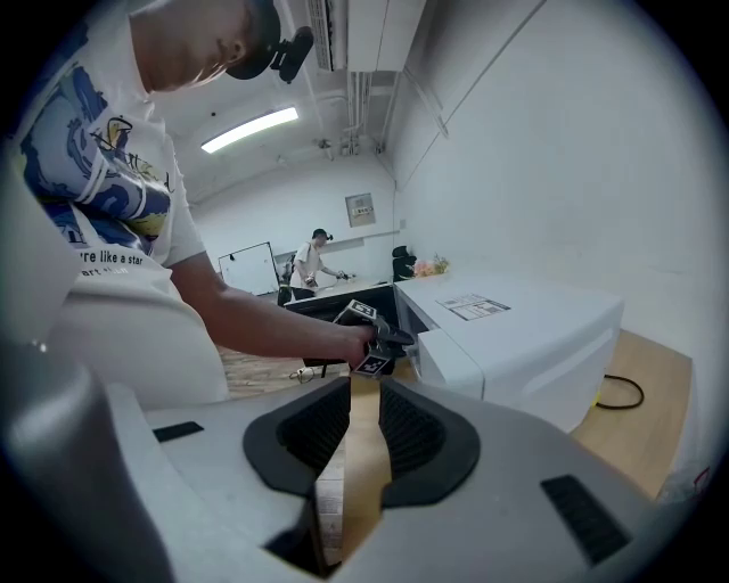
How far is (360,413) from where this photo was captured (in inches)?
13.63

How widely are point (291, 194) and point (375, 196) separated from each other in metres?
1.494

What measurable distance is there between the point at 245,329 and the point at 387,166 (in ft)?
11.334

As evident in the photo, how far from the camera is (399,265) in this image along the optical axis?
109.93 inches

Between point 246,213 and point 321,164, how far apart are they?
1634mm

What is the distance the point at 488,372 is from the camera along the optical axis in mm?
102

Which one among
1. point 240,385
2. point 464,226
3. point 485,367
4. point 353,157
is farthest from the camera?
point 353,157

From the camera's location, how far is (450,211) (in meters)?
1.423

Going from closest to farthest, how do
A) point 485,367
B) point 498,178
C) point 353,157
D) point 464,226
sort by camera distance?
1. point 485,367
2. point 498,178
3. point 464,226
4. point 353,157

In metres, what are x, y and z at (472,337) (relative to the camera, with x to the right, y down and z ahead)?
(0.100, 0.044, 0.144)

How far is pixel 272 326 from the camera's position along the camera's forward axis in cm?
25.0

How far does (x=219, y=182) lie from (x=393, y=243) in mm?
3500

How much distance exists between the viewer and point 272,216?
2.704m

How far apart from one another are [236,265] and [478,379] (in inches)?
142.26

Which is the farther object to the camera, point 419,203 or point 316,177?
point 316,177

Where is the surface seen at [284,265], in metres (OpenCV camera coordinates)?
(-1.447, -0.439, 2.874)

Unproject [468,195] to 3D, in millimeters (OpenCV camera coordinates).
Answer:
(795, -736, 1111)

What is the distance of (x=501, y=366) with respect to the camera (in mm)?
102

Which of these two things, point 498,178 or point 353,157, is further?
point 353,157

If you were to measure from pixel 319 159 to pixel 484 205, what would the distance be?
2.900 metres

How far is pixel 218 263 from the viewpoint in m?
2.730

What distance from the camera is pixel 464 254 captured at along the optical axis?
1387mm

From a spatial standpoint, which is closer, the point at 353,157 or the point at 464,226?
the point at 464,226
